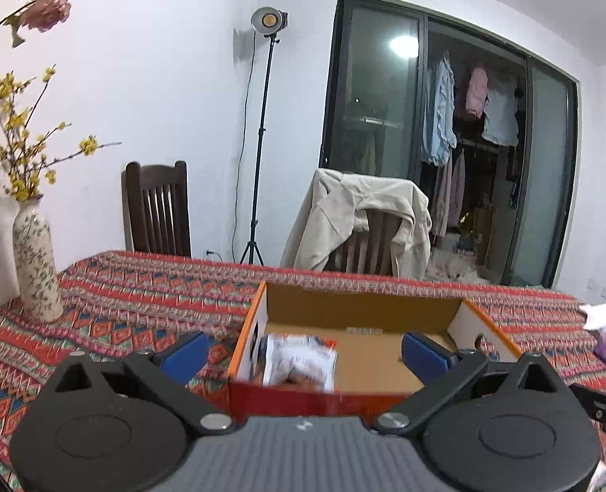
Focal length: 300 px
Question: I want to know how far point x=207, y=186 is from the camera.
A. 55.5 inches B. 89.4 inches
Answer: A

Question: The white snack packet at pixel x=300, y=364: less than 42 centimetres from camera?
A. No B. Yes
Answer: B

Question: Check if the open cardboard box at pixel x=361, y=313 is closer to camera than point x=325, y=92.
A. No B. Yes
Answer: B

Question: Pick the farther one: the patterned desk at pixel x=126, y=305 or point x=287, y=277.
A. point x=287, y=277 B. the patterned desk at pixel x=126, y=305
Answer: A

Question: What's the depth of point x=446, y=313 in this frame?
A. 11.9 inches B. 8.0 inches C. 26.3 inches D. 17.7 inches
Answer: D

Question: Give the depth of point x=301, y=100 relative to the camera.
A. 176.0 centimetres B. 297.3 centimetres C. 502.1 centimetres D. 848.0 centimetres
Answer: A

